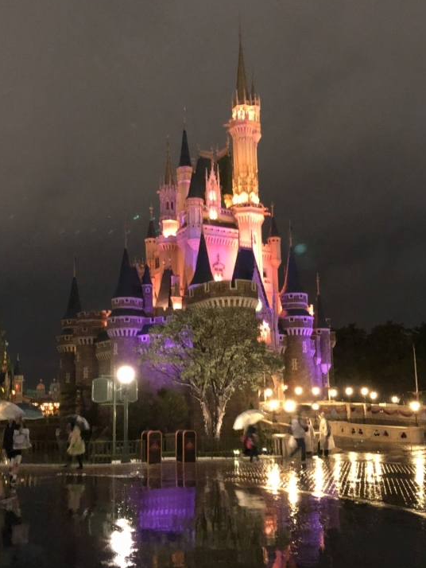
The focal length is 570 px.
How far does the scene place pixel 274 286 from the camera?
72.7 metres

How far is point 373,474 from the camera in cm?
1537

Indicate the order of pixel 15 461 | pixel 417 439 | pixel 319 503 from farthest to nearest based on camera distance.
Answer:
pixel 417 439, pixel 15 461, pixel 319 503

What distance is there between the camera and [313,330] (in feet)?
239

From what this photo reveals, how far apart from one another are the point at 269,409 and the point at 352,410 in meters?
6.91

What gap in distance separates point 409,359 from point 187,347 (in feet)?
167

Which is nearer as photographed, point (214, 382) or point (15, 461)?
point (15, 461)

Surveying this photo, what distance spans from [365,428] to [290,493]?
2166 cm

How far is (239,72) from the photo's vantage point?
77.9 metres

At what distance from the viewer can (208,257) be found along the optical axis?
6232 cm

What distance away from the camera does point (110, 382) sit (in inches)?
825

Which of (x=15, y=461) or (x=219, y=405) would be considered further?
(x=219, y=405)

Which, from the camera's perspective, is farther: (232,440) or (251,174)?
(251,174)

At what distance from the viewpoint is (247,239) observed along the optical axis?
2758 inches

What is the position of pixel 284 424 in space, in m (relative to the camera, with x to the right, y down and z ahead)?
(4.43, 8.73, 35.00)

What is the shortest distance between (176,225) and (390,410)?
40176 mm

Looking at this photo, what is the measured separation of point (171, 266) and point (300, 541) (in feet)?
207

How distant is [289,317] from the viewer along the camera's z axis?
66.1m

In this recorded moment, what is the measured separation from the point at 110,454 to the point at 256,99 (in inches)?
2456

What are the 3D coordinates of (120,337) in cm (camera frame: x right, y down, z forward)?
(-956, 555, 5864)

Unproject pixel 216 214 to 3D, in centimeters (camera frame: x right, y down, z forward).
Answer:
(44, -844, 7033)

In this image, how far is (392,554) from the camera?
7.04 metres

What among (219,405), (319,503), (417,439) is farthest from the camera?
(219,405)
